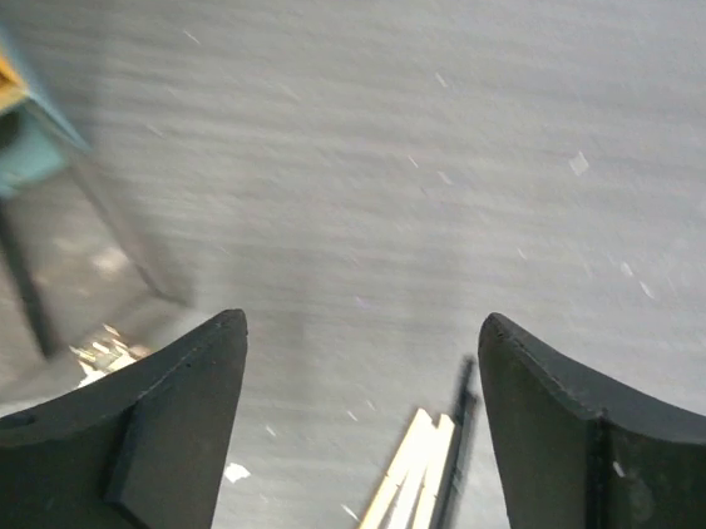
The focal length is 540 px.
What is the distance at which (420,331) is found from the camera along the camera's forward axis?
31.0 cm

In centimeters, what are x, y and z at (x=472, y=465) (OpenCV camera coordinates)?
(6.6, 11.2, 30.0)

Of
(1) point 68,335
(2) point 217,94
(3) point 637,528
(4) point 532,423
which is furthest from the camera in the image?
(2) point 217,94

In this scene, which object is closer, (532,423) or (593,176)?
(532,423)

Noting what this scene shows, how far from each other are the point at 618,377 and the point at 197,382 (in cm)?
28.4

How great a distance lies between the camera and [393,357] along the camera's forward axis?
1.005ft

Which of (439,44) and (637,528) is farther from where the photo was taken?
(439,44)

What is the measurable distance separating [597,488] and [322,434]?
23.7cm

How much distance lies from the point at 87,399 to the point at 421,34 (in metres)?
0.316

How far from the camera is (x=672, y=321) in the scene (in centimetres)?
32.6

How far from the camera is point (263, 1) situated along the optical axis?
334 mm

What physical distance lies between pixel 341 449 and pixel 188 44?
0.826 feet

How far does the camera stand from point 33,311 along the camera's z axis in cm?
29.2

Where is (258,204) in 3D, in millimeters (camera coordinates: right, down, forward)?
(-54, -34, 313)

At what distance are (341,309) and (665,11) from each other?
303mm

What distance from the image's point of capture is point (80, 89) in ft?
1.031

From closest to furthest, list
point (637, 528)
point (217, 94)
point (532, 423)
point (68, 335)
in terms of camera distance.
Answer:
point (637, 528), point (532, 423), point (68, 335), point (217, 94)

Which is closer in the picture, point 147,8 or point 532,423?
point 532,423

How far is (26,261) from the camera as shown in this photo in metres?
0.295

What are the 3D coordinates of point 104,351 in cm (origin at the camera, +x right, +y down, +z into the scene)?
(-11.5, 4.0, 25.5)

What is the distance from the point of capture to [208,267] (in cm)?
30.5

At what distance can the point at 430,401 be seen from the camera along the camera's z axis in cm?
30.4

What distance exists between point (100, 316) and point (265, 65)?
0.566 ft
